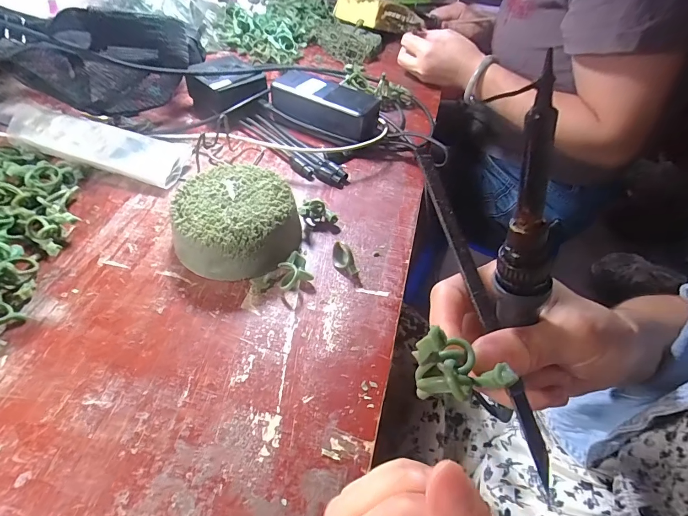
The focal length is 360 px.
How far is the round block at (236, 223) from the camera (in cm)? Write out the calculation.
Edges: (171, 223), (300, 223)
Actual size: about 11.5 cm
Size in the image = 300 - 171 = 129 px
Depth = focal length * actual size / size in the image = 360 * 11.5 / 129 = 32.1 cm
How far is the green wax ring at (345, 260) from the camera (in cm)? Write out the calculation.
Edges: (339, 240), (350, 275)
Actual size: about 3.2 cm
Size in the image = sqrt((350 - 339)^2 + (275 - 240)^2) = 37 px
Depth = focal length * actual size / size in the image = 360 * 3.2 / 37 = 31.1 cm
